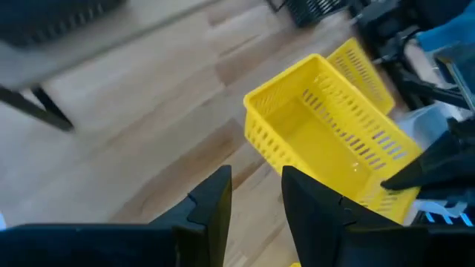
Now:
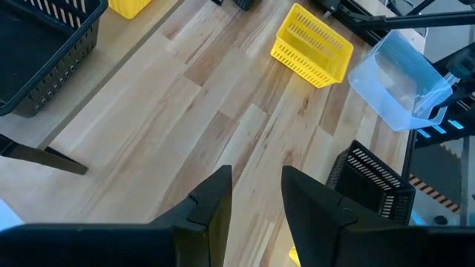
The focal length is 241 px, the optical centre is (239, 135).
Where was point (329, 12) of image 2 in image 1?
[380, 60]
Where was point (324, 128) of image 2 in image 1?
hidden
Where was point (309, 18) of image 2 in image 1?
[360, 58]
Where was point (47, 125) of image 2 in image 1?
[35, 66]
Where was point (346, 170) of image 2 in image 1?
hidden
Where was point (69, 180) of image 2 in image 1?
[49, 132]
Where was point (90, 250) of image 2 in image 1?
on the gripper
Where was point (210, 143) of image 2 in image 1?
[212, 148]
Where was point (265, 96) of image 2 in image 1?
hidden
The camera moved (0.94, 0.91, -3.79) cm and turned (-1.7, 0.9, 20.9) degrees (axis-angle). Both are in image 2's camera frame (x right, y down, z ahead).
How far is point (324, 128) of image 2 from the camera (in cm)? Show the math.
Match in image 1: hidden, so can't triangulate
Depth ~ 48.3 cm
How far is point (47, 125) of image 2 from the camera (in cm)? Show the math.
Match in image 1: (35, 66)
Lens distortion: small
Corrected for the turn = (35, 66) rotated by (1.7, -0.9, -20.9) degrees = (15, 137)
Shift in x = 15 - 47 = -32 px
Pixels from centre = 15 - 239 = -224 px
Depth = (focal length * move right - pixels from centre * move ahead) / shift = (241 * 0.94 - (-224) * (-3.79)) / (-32) = (226.54 - 848.96) / (-32) = -622.42 / (-32) = 19.5 cm
